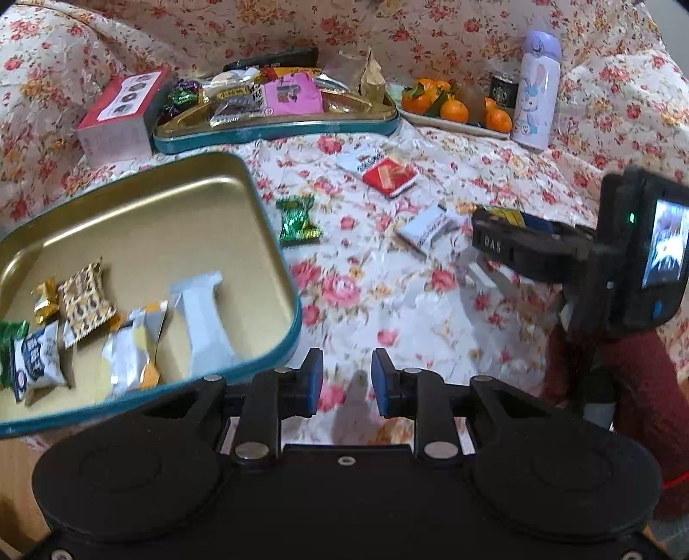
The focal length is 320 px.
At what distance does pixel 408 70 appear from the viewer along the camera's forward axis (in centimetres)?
44.5

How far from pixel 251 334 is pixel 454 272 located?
164 millimetres

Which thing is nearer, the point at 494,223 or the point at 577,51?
the point at 494,223

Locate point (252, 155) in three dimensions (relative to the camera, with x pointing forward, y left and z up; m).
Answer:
(0.314, 0.101, 0.133)

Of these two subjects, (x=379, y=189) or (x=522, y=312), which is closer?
(x=522, y=312)

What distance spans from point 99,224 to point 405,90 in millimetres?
479

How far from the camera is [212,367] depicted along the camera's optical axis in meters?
0.168

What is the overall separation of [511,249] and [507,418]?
5.71 inches

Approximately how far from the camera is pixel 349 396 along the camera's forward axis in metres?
0.189

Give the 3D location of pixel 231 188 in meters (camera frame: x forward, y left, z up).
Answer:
(0.279, 0.109, 0.087)

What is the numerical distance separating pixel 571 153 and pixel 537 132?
80 mm

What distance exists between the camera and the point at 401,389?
99 mm

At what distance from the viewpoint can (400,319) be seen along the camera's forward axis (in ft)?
0.733

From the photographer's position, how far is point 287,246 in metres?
0.251

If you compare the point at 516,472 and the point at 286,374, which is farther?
the point at 286,374

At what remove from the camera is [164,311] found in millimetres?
197

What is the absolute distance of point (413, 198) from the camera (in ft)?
0.990
